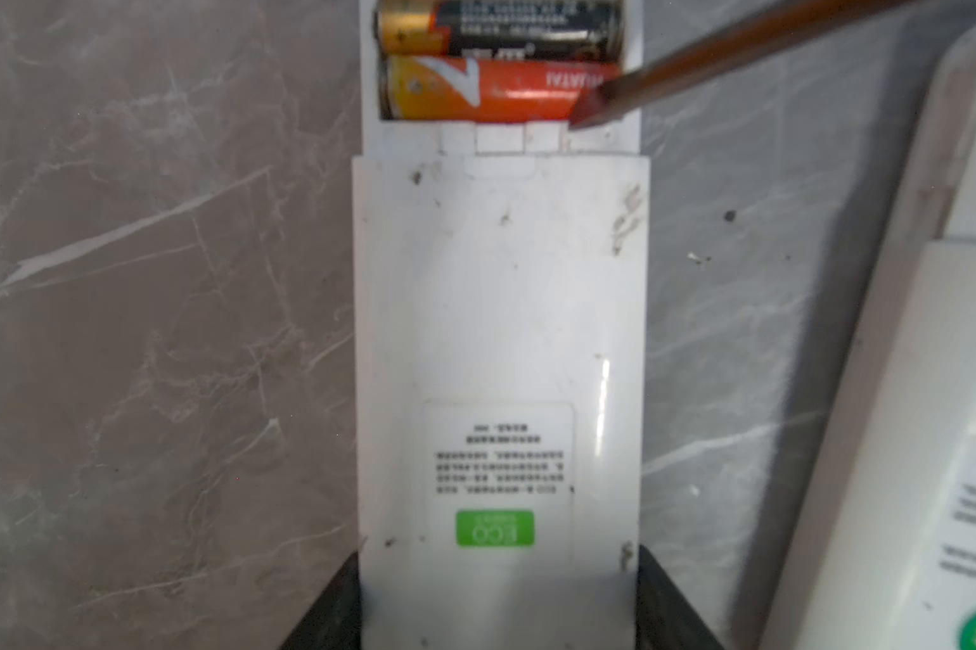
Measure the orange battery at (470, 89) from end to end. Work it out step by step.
Actual size: about 3.6 cm
Edge pixels: (379, 86), (579, 93)
Apparent size = sqrt((579 - 379)^2 + (93 - 86)^2) = 200 px
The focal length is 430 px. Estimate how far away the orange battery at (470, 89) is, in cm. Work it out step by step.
Distance = focal length * actual size / apparent size = 430 * 3.6 / 200 = 7.7 cm
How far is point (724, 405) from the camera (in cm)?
9.2
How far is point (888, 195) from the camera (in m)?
0.08
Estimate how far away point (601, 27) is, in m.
0.08
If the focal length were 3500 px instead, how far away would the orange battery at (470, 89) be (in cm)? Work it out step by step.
Distance = focal length * actual size / apparent size = 3500 * 3.6 / 200 = 63.0 cm
